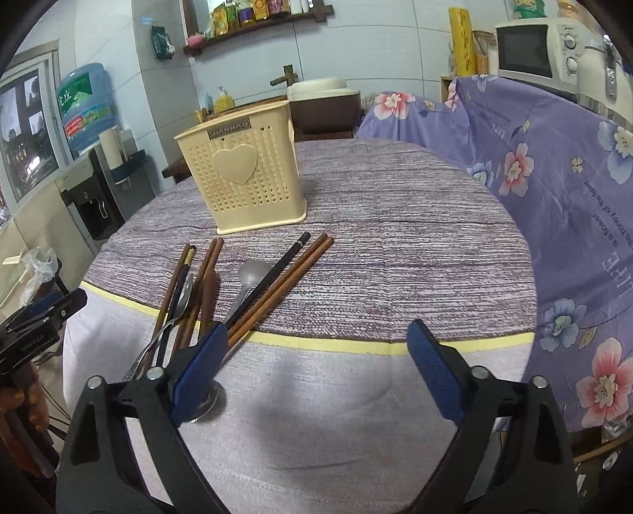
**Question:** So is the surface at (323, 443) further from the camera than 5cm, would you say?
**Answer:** Yep.

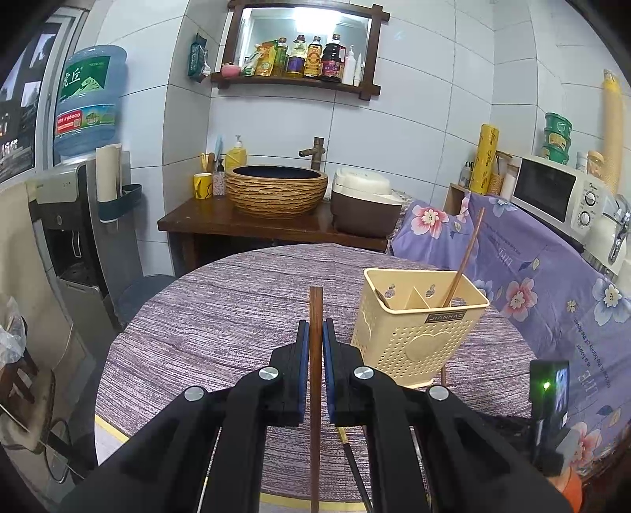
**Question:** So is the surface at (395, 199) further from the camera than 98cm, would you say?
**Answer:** Nope.

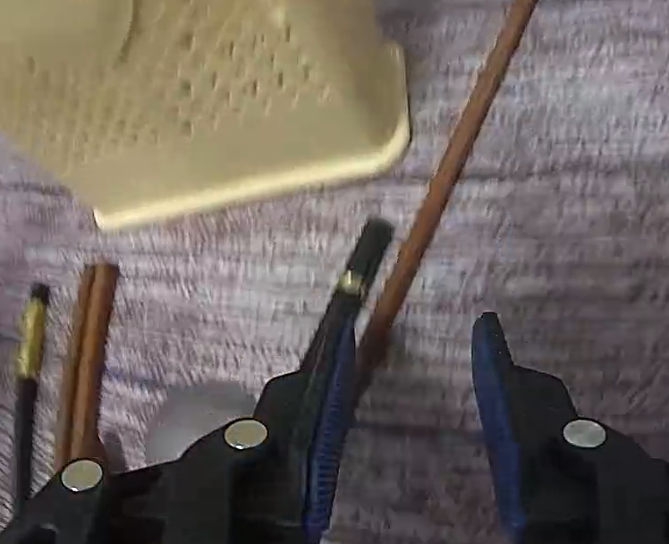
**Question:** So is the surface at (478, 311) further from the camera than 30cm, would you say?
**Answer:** Nope.

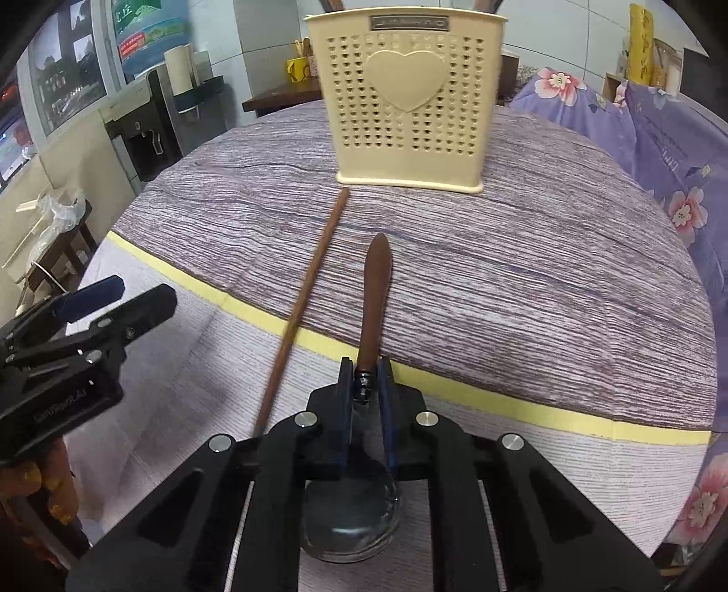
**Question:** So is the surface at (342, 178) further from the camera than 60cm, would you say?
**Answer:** Nope.

